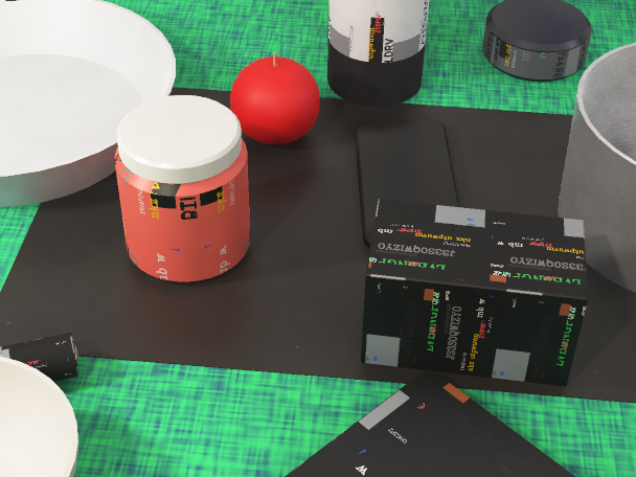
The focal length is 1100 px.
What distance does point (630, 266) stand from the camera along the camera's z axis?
0.695m

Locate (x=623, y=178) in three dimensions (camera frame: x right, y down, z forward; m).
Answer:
(0.184, -0.036, 0.662)

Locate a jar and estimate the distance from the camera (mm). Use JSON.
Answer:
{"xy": [183, 187], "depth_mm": 653}

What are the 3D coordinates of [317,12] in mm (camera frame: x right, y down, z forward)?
(0, -198, 963)

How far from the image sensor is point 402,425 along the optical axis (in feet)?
1.962

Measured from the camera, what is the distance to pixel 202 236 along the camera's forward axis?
26.65 inches

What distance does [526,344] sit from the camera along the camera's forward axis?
62.6cm

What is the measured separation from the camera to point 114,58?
88.1cm

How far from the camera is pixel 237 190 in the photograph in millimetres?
677

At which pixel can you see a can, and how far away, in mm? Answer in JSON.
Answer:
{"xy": [537, 38], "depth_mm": 870}

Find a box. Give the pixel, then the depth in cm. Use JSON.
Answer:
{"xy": [474, 292], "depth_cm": 60.5}

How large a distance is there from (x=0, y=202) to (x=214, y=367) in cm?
21.0

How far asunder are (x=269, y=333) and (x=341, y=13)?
0.886 feet

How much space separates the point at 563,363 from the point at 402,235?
0.388 ft

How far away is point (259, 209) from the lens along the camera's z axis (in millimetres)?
762

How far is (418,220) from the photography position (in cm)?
64.3
